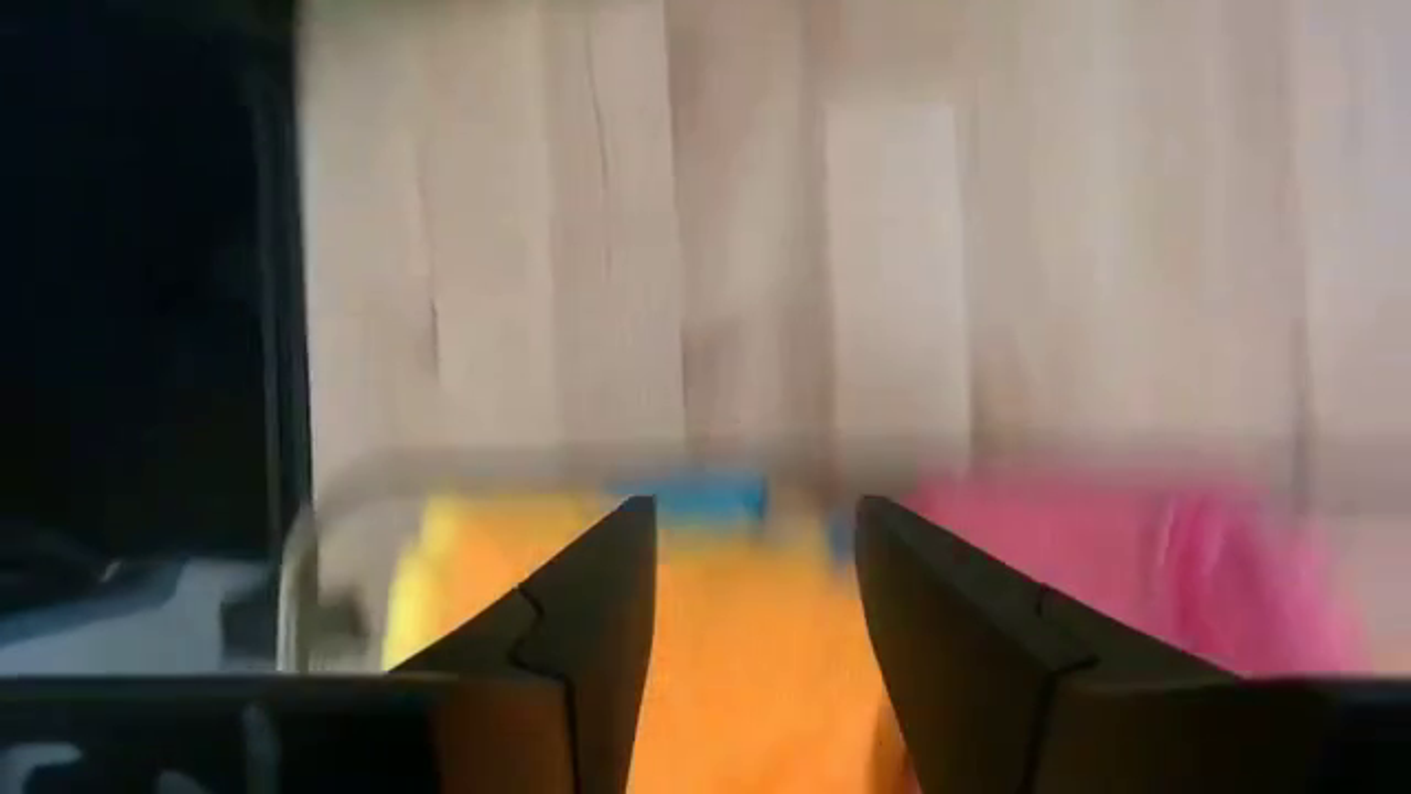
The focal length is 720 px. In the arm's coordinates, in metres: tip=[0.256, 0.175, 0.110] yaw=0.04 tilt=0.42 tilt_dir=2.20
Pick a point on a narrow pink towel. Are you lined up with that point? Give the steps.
Narrow pink towel: pixel (1237, 587)
Spot straight below the gripper: (827, 454)
Gap right in the image ≈ 0.117 m
Gap up in the image ≈ -0.036 m
Image right, in the arm's axes = (cos(yaw), sin(yaw)) = (cos(0.04), sin(0.04)) = (0.999, 0.040)
Image up, in the arm's axes = (-sin(yaw), cos(yaw)) = (-0.040, 0.999)
Move = gap right × image right + gap up × image up = 0.117 × (0.999, 0.040) + (-0.036) × (-0.040, 0.999) = (0.118, -0.031) m
Goal = tip + move = (0.256, 0.175) + (0.118, -0.031) = (0.374, 0.144) m
Length of the move = √(0.118² + (-0.031)²) = 0.122 m
Lined up (within 0.02 m)? 0.122 ≥ 0.02, so no
